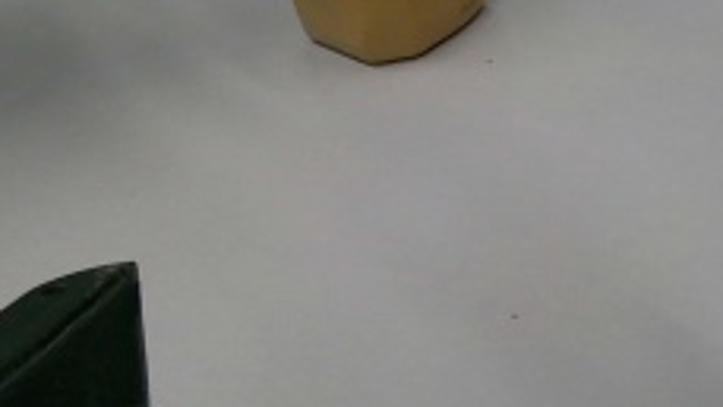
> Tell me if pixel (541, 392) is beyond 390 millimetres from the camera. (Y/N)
N
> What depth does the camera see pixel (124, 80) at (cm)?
31.2 centimetres
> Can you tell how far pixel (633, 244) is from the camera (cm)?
19.3 centimetres
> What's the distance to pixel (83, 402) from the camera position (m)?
0.075 metres
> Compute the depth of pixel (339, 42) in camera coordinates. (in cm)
28.6 centimetres
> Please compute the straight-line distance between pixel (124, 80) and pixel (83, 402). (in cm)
26.0 centimetres
